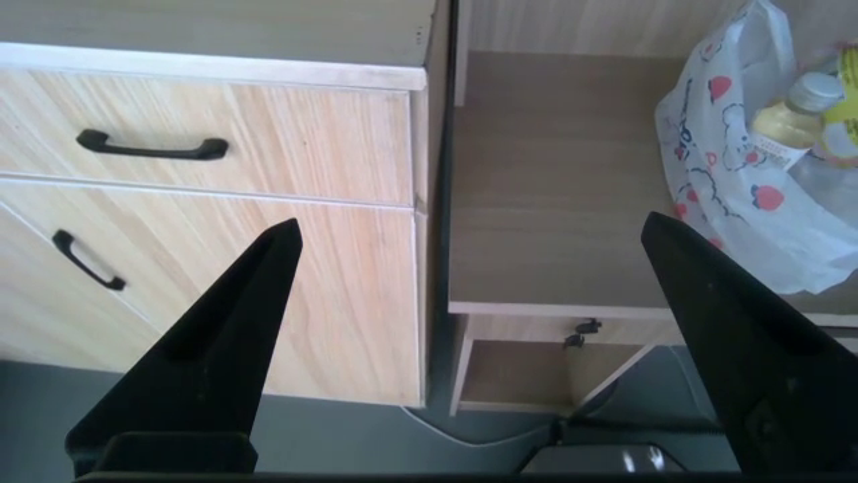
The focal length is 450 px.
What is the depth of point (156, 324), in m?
0.733
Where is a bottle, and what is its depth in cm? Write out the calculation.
Pixel: (787, 122)
Endpoints: (783, 101), (819, 137)
Span in the image = √((819 − 783)² + (137 − 101)²) = 51 px
Actual span ≈ 5.1 cm
Distance from the camera = focal length × actual span ÷ span in the image = 450 × 5.1 ÷ 51 = 45.0 cm
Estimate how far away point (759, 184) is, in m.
0.443
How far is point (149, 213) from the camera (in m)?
0.464
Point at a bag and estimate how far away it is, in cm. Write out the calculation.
Pixel: (740, 199)
Endpoints: (706, 39), (791, 293)
Span in the image = √((791 − 706)² + (293 − 39)²) = 268 px
Actual span ≈ 29.8 cm
Distance from the camera = focal length × actual span ÷ span in the image = 450 × 29.8 ÷ 268 = 50.0 cm
